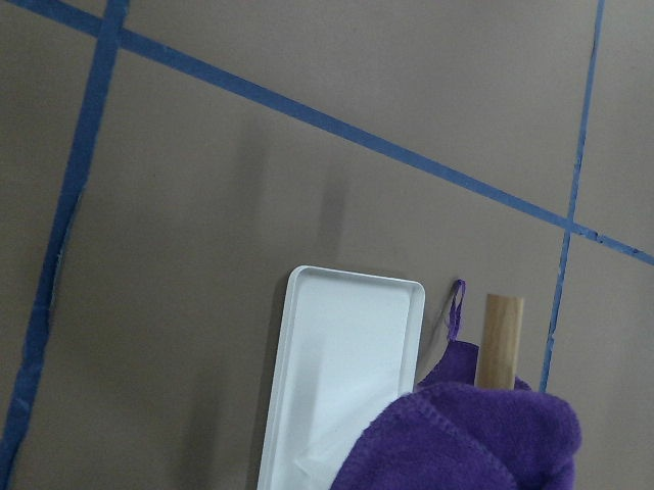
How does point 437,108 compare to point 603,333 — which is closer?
point 437,108

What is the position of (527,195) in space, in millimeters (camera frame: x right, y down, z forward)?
(173, -45, 411)

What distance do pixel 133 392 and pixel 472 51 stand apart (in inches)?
13.17

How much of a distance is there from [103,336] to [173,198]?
78mm

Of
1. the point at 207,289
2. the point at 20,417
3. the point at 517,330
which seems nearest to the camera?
the point at 517,330

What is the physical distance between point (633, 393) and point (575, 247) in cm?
20.3

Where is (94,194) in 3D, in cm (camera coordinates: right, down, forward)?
(-11.4, -2.6, 23.3)

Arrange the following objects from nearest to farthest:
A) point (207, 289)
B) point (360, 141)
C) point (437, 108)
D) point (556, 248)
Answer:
1. point (207, 289)
2. point (360, 141)
3. point (437, 108)
4. point (556, 248)

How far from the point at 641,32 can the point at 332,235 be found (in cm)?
44.6

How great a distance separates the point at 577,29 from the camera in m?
0.442

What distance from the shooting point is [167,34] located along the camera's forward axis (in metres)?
0.247

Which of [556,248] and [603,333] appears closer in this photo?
[556,248]

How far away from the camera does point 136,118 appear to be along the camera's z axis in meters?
0.241

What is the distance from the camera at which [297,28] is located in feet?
0.944

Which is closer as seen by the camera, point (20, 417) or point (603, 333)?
point (20, 417)

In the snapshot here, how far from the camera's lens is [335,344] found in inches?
12.16

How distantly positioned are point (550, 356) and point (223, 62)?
376mm

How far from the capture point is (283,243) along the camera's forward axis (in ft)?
0.946

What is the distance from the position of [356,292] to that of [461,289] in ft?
0.335

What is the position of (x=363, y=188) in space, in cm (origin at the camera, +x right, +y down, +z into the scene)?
(2.4, -4.0, 31.8)

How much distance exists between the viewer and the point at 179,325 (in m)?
0.257

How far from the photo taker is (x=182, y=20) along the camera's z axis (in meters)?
0.252

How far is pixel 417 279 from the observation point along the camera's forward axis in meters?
0.347
